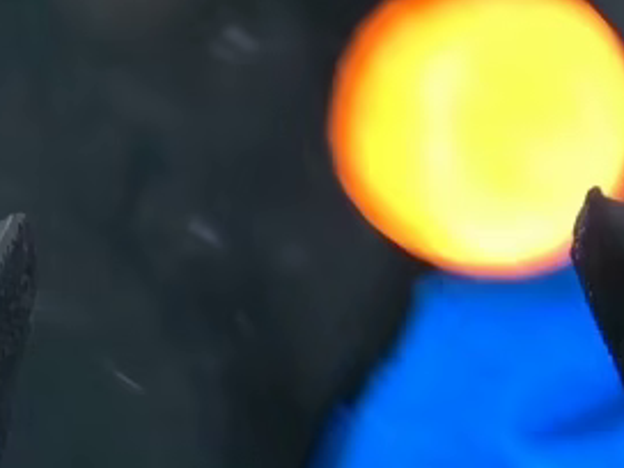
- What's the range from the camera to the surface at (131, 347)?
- Depth: 0.218 m.
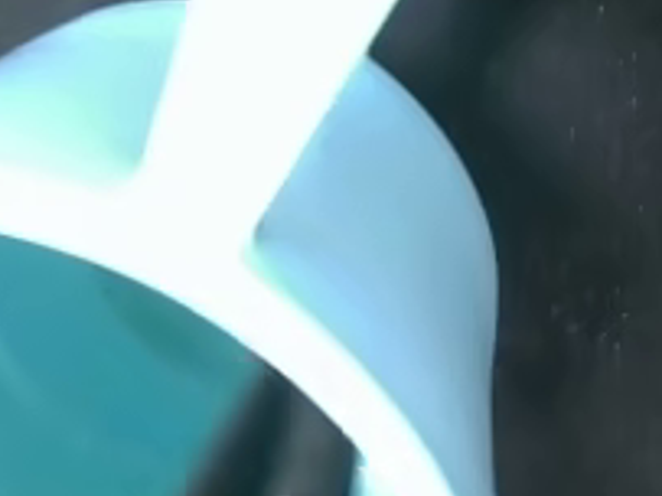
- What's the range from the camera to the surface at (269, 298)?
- Depth: 0.081 m.
